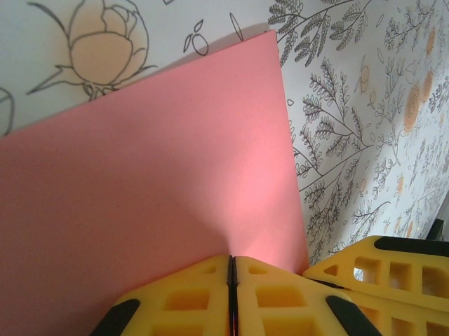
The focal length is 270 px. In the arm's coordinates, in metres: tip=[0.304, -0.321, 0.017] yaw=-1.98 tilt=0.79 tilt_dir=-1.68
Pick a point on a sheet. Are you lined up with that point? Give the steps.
Sheet: at (155, 161)
Going straight down, the gripper lands at: (227, 265)
Error right in the picture ~ -0.026 m
Error up in the picture ~ 0.041 m
Picture right, in the arm's axes = (cos(yaw), sin(yaw)) = (cos(-1.98), sin(-1.98)) = (-0.398, -0.917)
Picture up, in the arm's axes = (-sin(yaw), cos(yaw)) = (0.917, -0.398)
Move = error right * picture right + error up * picture up = -0.026 * (-0.398, -0.917) + 0.041 * (0.917, -0.398) = (0.048, 0.008) m
Goal = tip + move = (0.304, -0.321) + (0.048, 0.008) = (0.352, -0.313) m
Length of the move = sqrt(0.048**2 + 0.008**2) = 0.049 m
Lined up (within 0.02 m)? 0.049 >= 0.02, so no
